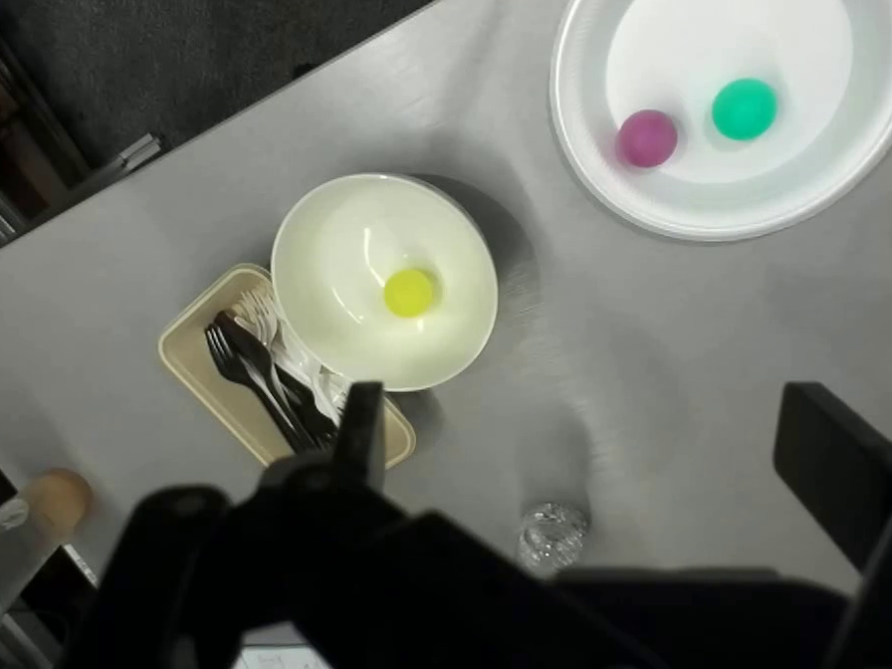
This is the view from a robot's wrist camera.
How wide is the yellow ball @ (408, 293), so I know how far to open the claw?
About 4.0 centimeters across.

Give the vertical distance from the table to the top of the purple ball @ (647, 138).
It reaches 3.1 centimeters.

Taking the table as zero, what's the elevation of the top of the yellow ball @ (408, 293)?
Its top is 4.2 centimeters up.

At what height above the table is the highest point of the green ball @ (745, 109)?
It reaches 3.3 centimeters.

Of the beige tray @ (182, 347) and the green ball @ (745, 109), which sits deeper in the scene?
I think the beige tray.

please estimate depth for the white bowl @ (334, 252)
About 59.4 centimeters from the camera.

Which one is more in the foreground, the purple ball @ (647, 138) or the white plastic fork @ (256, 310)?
It's the purple ball.

